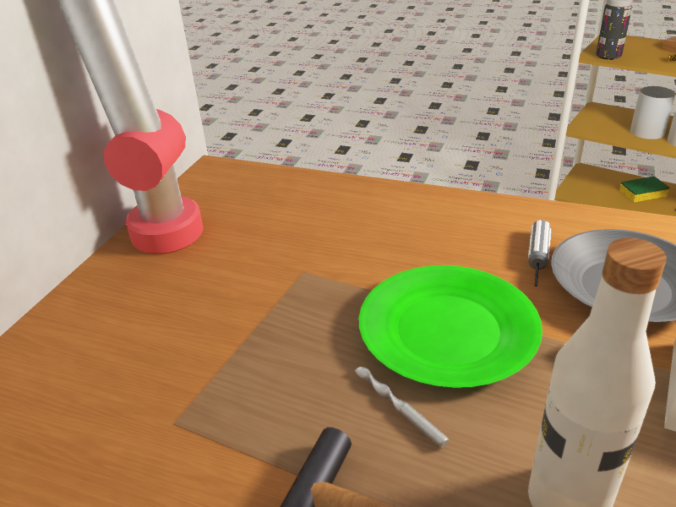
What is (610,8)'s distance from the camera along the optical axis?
1512 mm

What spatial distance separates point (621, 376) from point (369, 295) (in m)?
0.32

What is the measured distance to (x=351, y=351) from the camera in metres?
0.62

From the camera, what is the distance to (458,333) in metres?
0.63

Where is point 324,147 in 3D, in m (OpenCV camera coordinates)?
(-0.058, -0.441, 2.628)

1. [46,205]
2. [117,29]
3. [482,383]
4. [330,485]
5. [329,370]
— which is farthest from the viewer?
[46,205]

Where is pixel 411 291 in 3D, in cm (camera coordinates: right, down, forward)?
(7.9, 4.0, 68.0)

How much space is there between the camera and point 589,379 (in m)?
0.38

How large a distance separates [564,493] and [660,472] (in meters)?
0.11

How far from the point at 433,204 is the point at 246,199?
10.05 inches

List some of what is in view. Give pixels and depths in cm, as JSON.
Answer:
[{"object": "plate", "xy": [450, 326], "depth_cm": 64.0}, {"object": "screwdriver", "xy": [539, 246], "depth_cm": 71.6}, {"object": "bottle", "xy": [600, 386], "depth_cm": 37.9}]

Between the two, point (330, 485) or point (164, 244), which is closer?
point (330, 485)

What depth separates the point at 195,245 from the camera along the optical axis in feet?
2.59

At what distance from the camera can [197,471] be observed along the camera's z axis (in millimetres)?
522

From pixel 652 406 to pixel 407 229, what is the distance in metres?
0.35

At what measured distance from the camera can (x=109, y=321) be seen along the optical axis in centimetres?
68.0

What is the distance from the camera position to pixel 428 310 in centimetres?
66.1

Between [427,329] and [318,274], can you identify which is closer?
[427,329]
